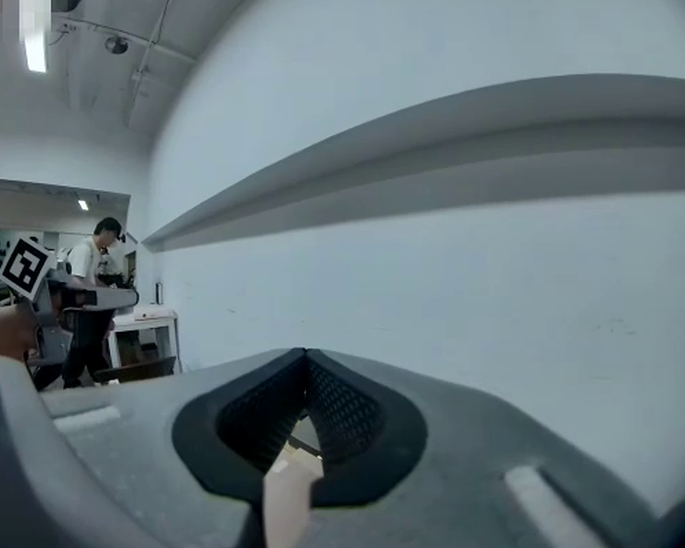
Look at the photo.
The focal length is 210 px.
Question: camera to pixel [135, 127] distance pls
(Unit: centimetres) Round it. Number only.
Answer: 159

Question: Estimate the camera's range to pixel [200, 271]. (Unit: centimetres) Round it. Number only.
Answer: 112

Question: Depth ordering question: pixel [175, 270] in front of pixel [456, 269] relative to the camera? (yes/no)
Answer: no

